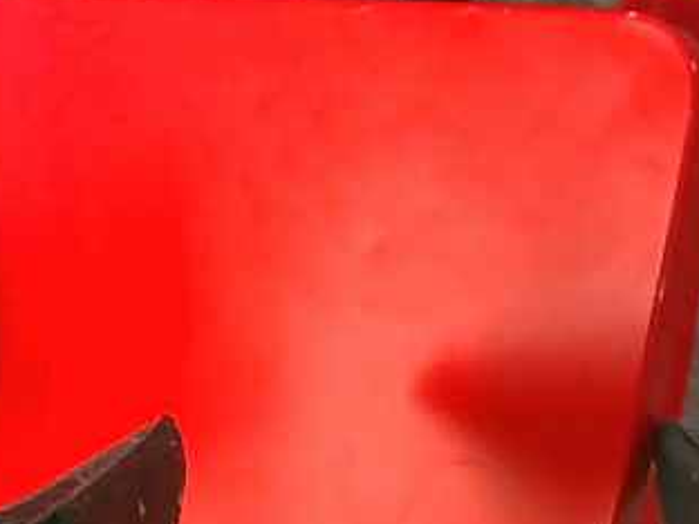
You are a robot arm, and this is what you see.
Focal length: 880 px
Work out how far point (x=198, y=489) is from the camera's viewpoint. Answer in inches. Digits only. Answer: 7.6
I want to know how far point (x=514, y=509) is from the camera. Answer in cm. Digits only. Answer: 14.7
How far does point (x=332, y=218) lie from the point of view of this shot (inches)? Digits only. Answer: 6.7
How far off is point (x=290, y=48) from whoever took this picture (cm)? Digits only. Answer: 17.6
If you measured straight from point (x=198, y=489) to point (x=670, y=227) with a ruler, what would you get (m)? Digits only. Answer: 0.118
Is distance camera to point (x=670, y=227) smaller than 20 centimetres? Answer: Yes.
